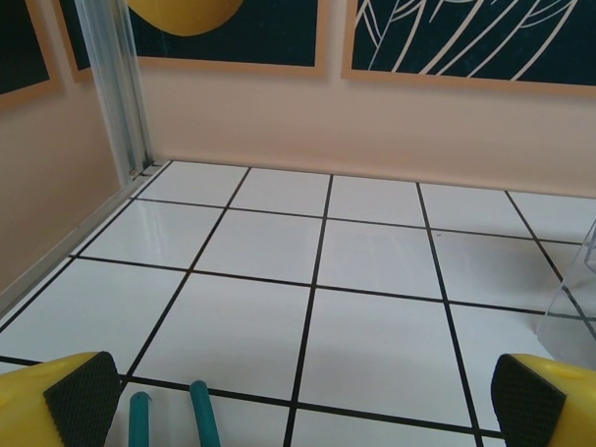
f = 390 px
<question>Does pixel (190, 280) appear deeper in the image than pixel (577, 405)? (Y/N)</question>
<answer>Y.</answer>
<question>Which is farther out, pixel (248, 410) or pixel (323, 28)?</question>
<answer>Pixel (323, 28).</answer>
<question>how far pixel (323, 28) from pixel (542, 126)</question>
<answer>11 inches.</answer>
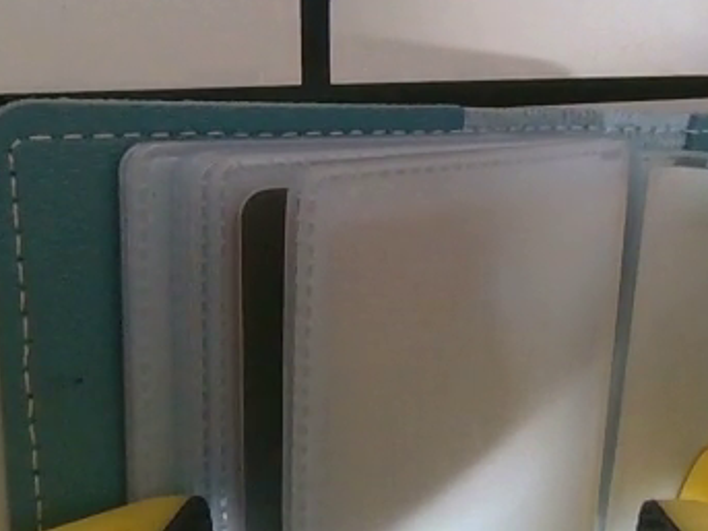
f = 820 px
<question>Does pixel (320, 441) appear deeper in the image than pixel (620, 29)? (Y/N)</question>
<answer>N.</answer>
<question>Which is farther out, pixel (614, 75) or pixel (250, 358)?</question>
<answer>Pixel (614, 75).</answer>
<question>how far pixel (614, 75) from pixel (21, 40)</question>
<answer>3 inches.</answer>
